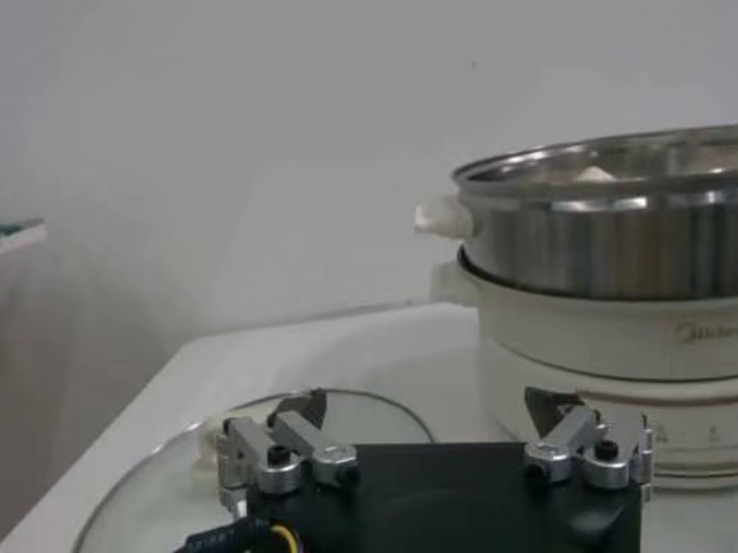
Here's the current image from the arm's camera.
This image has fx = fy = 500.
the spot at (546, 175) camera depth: 49.6 centimeters
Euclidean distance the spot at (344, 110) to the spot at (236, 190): 19.0 centimeters
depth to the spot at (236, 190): 71.4 centimeters
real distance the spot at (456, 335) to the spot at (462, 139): 27.0 centimeters
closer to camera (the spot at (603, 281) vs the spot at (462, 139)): the spot at (603, 281)
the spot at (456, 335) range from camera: 62.4 centimeters
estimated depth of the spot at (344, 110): 67.3 centimeters
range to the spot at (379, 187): 70.2 centimeters
